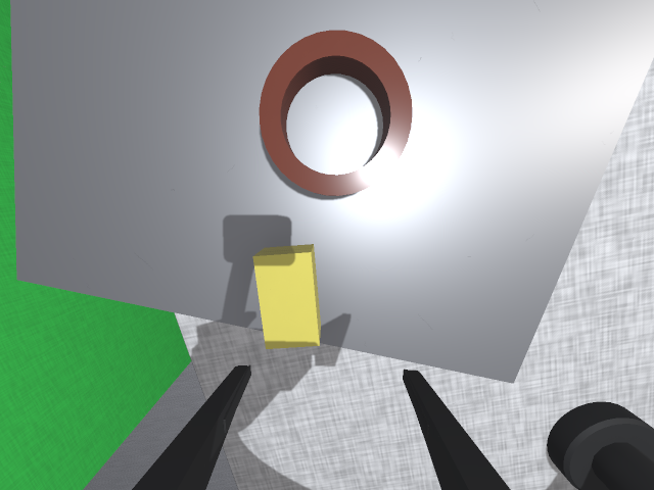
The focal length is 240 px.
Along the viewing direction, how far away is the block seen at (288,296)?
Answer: 18.4 centimeters.
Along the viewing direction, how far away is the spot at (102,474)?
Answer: 117.8 centimeters.
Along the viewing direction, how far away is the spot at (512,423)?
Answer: 24.2 centimeters.
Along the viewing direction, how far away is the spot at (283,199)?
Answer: 20.1 centimeters.
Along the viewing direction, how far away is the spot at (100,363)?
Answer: 46.4 centimeters.
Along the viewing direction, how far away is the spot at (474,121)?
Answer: 18.9 centimeters.
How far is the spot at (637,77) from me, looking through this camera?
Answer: 18.2 centimeters.
